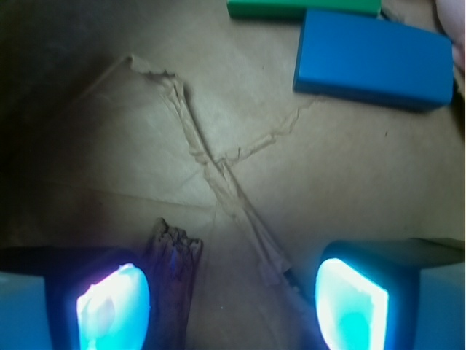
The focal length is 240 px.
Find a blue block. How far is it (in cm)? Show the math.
Position in the image: (373, 58)
Edge pixels: (370, 103), (383, 20)
Size in the image = sqrt((383 - 370)^2 + (103 - 20)^2) = 84 px
True size: about 3.2 cm
Depth = focal length * true size / size in the image = 240 * 3.2 / 84 = 9.1 cm
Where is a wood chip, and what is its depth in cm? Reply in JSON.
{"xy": [172, 281], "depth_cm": 10.5}
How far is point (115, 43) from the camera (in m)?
0.10
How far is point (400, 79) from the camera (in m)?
0.09
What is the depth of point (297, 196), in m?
0.10
